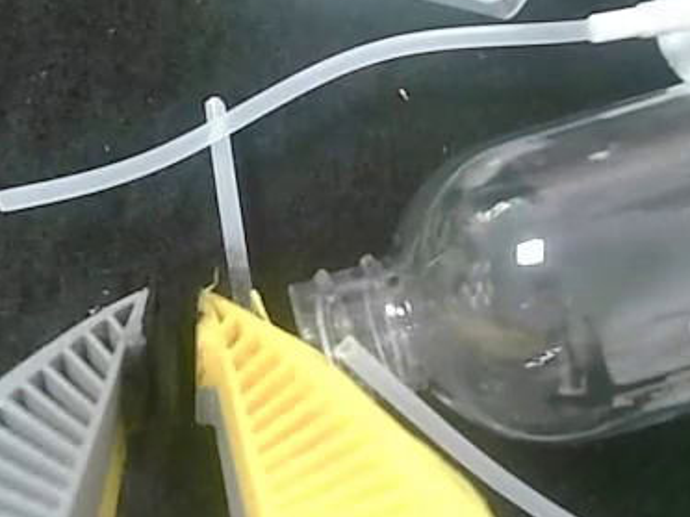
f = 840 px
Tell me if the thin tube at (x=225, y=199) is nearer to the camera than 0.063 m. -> No
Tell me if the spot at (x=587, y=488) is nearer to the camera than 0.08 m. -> No
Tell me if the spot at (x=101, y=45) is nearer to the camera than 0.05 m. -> No
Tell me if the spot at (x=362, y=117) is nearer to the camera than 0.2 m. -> Yes
